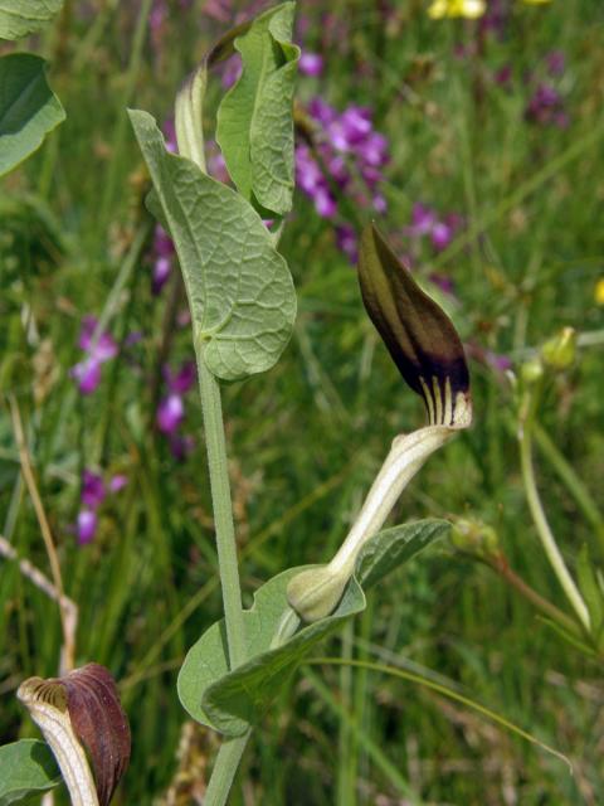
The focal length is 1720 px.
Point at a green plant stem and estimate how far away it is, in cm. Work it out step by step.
Location: (223, 510)
Opposite edges: (200, 346), (238, 664)
Span in pixels = √((238 - 200)² + (664 - 346)²) = 320 px
Real span ≈ 3.5 cm
Distance from the camera = focal length × real span / span in pixels = 1720 × 3.5 / 320 = 18.8 cm
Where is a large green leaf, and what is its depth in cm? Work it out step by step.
Location: (220, 262)
Opposite edges: (140, 111), (268, 368)
Span in pixels = √((268 - 140)² + (368 - 111)²) = 287 px
Real span ≈ 3.1 cm
Distance from the camera = focal length × real span / span in pixels = 1720 × 3.1 / 287 = 18.6 cm
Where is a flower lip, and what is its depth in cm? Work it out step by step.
Location: (414, 333)
Opposite edges: (364, 232), (464, 426)
Span in pixels = √((464 - 364)² + (426 - 232)²) = 218 px
Real span ≈ 2.4 cm
Distance from the camera = focal length × real span / span in pixels = 1720 × 2.4 / 218 = 18.9 cm
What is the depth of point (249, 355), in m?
0.193
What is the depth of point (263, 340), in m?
0.193
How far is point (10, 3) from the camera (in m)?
0.196
